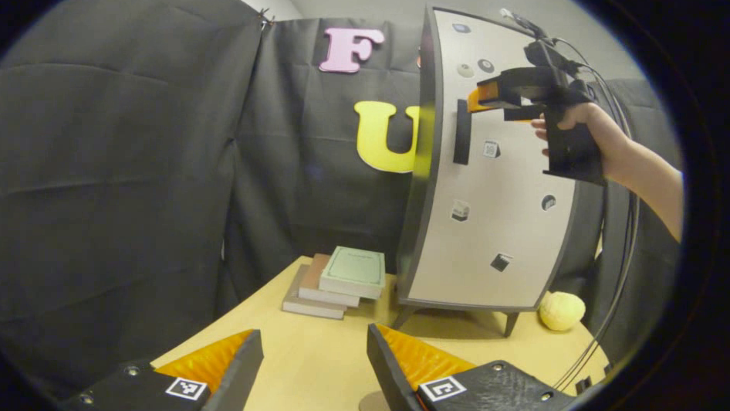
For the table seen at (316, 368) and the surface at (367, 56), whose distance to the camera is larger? Farther: the surface at (367, 56)
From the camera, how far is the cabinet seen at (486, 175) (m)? It's 0.488 m away.
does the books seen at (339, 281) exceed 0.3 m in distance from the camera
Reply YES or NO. YES
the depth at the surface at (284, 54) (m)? About 0.971 m from the camera.
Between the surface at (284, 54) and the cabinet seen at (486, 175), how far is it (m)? They're about 1.123 m apart.
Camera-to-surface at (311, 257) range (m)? Around 1.054 m.
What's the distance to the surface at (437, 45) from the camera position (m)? Maybe 0.458 m.
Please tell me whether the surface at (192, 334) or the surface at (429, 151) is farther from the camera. The surface at (192, 334) is deeper.
